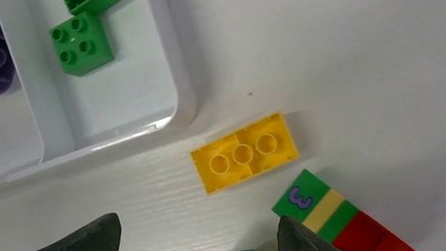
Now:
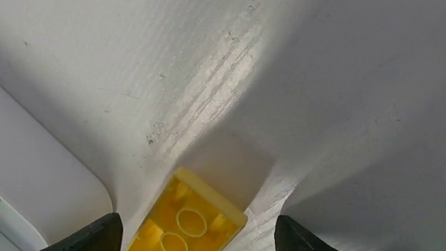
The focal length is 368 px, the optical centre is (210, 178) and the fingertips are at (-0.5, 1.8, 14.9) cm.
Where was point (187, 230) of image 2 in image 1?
[258, 147]
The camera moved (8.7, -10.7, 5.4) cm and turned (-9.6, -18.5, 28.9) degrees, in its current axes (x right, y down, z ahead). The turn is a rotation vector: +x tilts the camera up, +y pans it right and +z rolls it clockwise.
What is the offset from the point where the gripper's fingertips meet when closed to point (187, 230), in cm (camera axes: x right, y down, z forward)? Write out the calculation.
Same point in image 1: (258, 147)
Lens distortion: small
Without the rotation = (258, 147) rotated by (9.6, 18.5, -28.9) degrees = (346, 25)
Disparity in y = 25 - 230 = -205 px
Pixels from centre = 25 - 178 = -153 px
Depth = (focal length · move down - pixels from centre · move ahead) / disparity = (368 · (-10.7) - (-153) · 5.4) / (-205) = (-3937.6 - (-826.2)) / (-205) = -3111.4 / (-205) = 15.2 cm
Right of the camera = (x - centre x) · depth / focal length = (187 - 210) · 15.2 / 368 = -0.9 cm
Down from the camera = (y - centre y) · depth / focal length = (230 - 178) · 15.2 / 368 = 2.1 cm
Offset = (right, down, depth) - fingertips = (-0.9, 2.1, 15.2) - (-0.5, 1.8, 14.9) = (-0.4, 0.3, 0.3) cm
Between the fingers? yes
